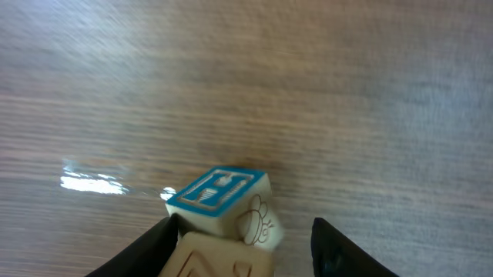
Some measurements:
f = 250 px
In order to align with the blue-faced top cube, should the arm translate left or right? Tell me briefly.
Compared with the jaws, the blue-faced top cube is off to the left.
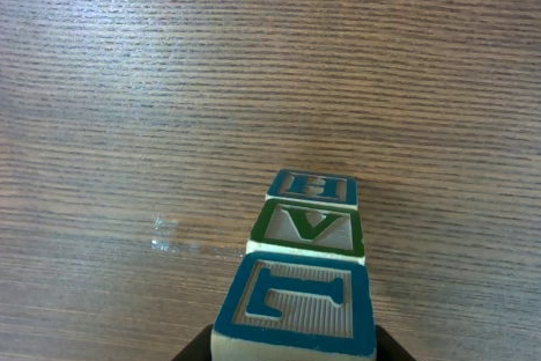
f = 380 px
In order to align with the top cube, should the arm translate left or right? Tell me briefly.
Compared with the jaws, the top cube is off to the right.
